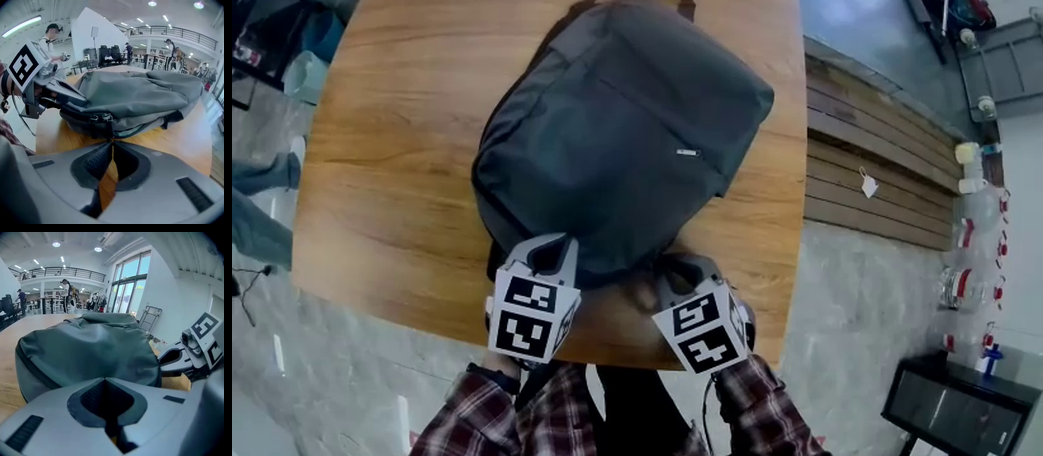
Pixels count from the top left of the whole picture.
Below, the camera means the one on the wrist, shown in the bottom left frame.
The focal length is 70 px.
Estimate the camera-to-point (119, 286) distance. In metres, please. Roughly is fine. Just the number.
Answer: 3.8
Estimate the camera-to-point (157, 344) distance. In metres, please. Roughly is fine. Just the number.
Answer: 2.0
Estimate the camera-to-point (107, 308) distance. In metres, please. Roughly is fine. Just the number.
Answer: 5.2
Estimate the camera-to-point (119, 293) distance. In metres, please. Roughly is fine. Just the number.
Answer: 3.9
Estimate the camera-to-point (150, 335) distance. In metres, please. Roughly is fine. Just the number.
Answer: 2.3
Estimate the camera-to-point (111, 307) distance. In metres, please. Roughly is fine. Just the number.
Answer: 4.8
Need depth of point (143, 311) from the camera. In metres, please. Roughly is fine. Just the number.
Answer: 2.4
